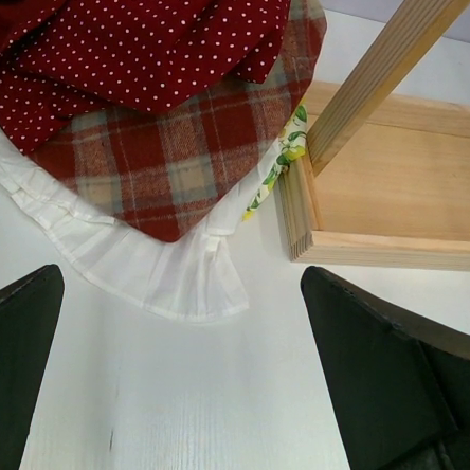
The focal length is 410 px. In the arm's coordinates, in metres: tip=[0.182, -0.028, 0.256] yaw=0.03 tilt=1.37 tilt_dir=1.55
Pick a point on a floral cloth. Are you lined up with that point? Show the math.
Floral cloth: at (279, 159)
Where the gripper would land if lowered straight down: (124, 374)
Offset right in the picture ≈ 0.156 m
Offset up in the picture ≈ 0.236 m
Picture right, in the arm's axes = (cos(yaw), sin(yaw)) = (cos(0.03), sin(0.03)) = (1.000, 0.030)
Picture up, in the arm's axes = (-sin(yaw), cos(yaw)) = (-0.030, 1.000)
Move = offset right × picture right + offset up × picture up = 0.156 × (1.000, 0.030) + 0.236 × (-0.030, 1.000) = (0.149, 0.241) m
Goal = tip + move = (0.182, -0.028) + (0.149, 0.241) = (0.331, 0.213) m
Distance to move = √(0.149² + 0.241²) = 0.283 m
Lined up (within 0.02 m)? 0.283 ≥ 0.02, so no
